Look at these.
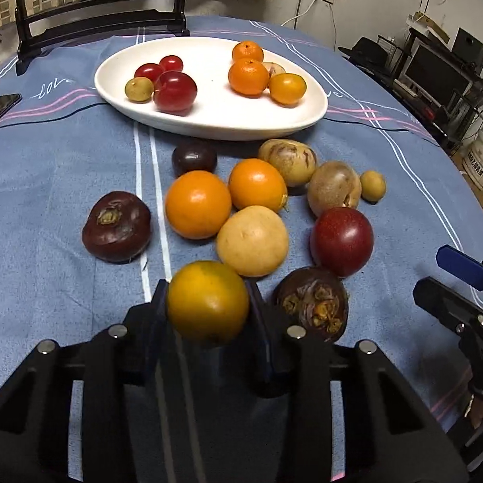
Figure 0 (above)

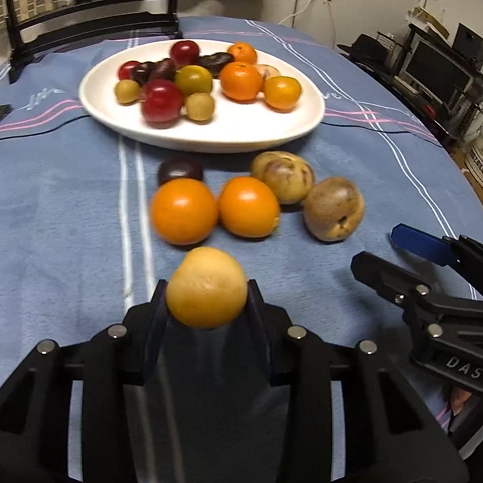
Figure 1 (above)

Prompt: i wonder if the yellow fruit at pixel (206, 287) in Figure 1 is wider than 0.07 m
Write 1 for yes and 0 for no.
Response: 0

